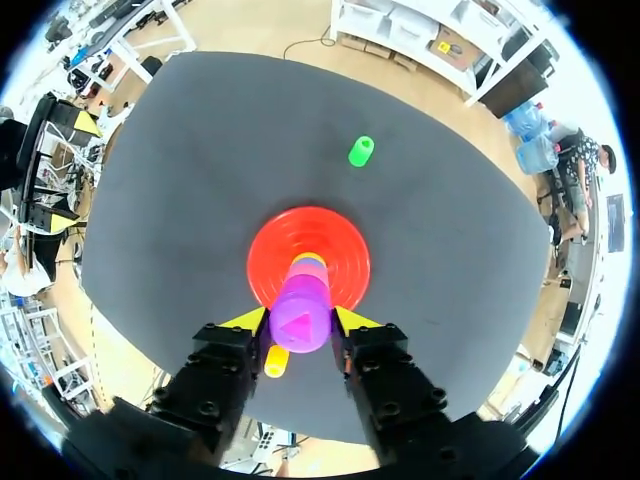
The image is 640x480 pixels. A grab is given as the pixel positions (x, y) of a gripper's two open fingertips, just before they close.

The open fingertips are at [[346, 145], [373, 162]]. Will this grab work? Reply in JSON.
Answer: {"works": true}

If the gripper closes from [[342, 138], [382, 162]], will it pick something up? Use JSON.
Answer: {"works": true}

